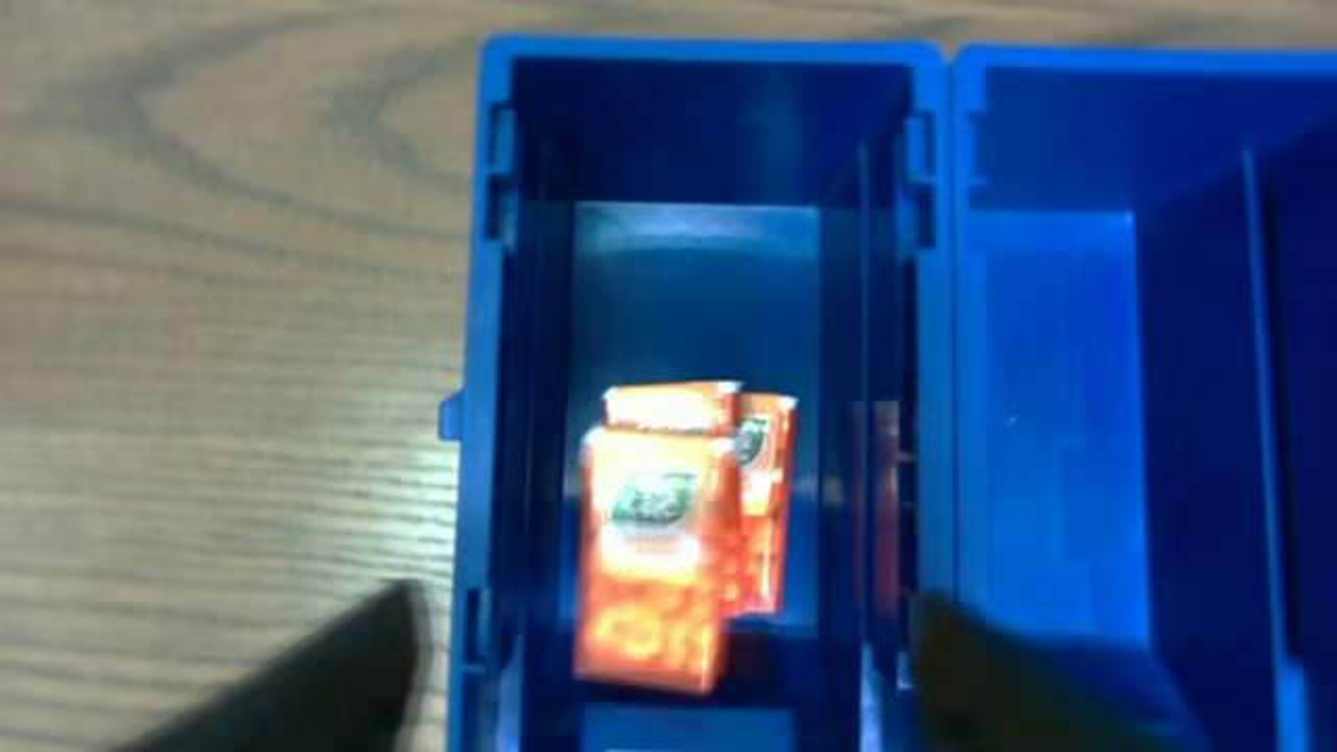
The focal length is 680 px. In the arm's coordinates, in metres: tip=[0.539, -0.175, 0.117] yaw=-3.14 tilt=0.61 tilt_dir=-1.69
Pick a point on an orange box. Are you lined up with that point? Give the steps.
Orange box: at (661, 477)
Spot straight below the gripper: (649, 558)
Error right in the image ≈ 0.002 m
Error up in the image ≈ 0.021 m
Image right, in the arm's axes = (cos(yaw), sin(yaw)) = (cos(-3.14), sin(-3.14)) = (-1.000, -0.002)
Image up, in the arm's axes = (-sin(yaw), cos(yaw)) = (0.002, -1.000)
Move = error right × image right + error up × image up = 0.002 × (-1.000, -0.002) + 0.021 × (0.002, -1.000) = (-0.002, -0.021) m
Goal = tip + move = (0.539, -0.175) + (-0.002, -0.021) = (0.537, -0.196) m
Distance to move = √((-0.002)² + (-0.021)²) = 0.021 m
Lined up (within 0.02 m)? 0.021 ≥ 0.02, so no
